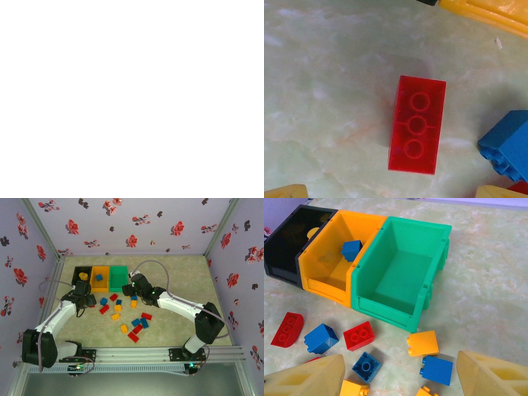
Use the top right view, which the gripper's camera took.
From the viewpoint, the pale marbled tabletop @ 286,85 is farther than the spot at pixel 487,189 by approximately 4 inches.
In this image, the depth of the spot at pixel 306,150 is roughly 7 inches.
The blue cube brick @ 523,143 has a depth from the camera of 6 inches.
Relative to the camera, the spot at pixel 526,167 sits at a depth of 6 inches.
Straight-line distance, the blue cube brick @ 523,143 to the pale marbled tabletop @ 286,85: 7 inches.
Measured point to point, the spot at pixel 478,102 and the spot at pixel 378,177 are 4 inches apart.
